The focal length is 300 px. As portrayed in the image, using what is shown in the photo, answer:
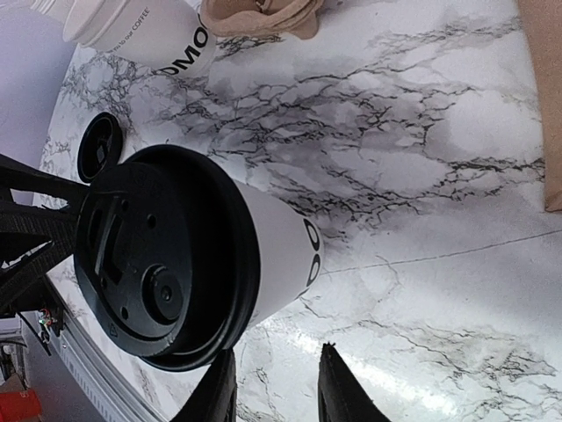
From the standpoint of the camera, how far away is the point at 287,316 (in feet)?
0.651

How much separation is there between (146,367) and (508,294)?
1.068 feet

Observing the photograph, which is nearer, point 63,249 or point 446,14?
point 63,249

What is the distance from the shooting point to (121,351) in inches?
11.70

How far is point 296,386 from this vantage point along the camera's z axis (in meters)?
0.190

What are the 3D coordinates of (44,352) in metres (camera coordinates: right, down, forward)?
(-0.483, 0.302, 0.461)

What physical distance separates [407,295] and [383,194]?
6.2 cm

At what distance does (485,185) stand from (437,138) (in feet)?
0.131

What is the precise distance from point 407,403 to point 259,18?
26.3cm

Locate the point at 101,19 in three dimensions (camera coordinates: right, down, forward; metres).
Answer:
(-0.122, -0.133, 0.161)

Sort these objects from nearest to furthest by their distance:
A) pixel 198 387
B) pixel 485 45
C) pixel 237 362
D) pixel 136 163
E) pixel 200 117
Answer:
pixel 198 387 → pixel 136 163 → pixel 485 45 → pixel 237 362 → pixel 200 117

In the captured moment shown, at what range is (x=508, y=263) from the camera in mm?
133

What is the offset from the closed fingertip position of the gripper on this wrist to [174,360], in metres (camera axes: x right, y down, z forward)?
(-0.037, 0.003, 0.003)

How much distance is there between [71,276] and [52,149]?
27.1 centimetres

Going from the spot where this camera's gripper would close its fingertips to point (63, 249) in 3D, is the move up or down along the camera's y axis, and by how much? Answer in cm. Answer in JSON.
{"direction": "up", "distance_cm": 3.4}

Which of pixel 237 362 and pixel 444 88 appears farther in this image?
pixel 237 362

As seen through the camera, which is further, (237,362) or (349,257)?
(237,362)

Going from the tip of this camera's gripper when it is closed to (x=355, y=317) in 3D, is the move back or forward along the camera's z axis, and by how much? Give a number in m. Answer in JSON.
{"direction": "forward", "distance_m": 0.082}

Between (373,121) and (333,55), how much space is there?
0.062 meters

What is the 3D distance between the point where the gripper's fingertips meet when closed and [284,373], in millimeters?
121

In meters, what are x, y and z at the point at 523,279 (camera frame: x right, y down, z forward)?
(0.140, 0.040, 0.127)

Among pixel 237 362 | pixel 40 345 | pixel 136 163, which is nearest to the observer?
pixel 136 163

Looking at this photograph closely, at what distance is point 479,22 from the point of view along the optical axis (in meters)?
0.145

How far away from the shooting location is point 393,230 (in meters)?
0.170

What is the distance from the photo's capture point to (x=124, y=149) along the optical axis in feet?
1.048

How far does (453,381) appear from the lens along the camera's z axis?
139 mm

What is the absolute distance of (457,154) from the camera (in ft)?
0.504
